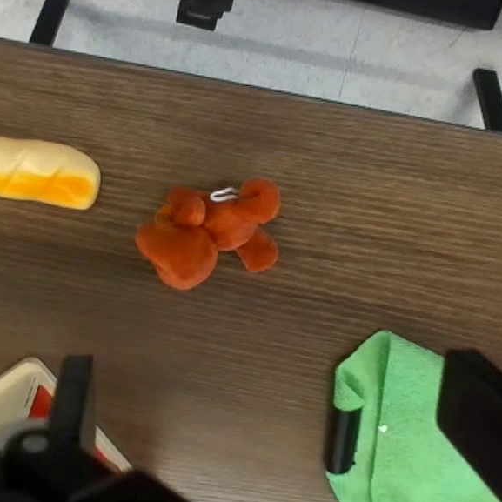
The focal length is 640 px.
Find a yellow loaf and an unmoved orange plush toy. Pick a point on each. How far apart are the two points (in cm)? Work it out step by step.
Yellow loaf: at (6, 167), depth: about 34.4 cm
Unmoved orange plush toy: at (203, 225), depth: about 33.2 cm
Offset in the image plane: about 11.0 cm
Depth offset = 34.4 - 33.2 = 1.2 cm
Distance = sqrt(offset in the image plane^2 + depth offset^2) = sqrt(11.0^2 + 1.2^2) = 11.1 cm
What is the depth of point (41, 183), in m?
0.347
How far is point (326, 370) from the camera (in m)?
0.406
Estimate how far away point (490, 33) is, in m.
0.963
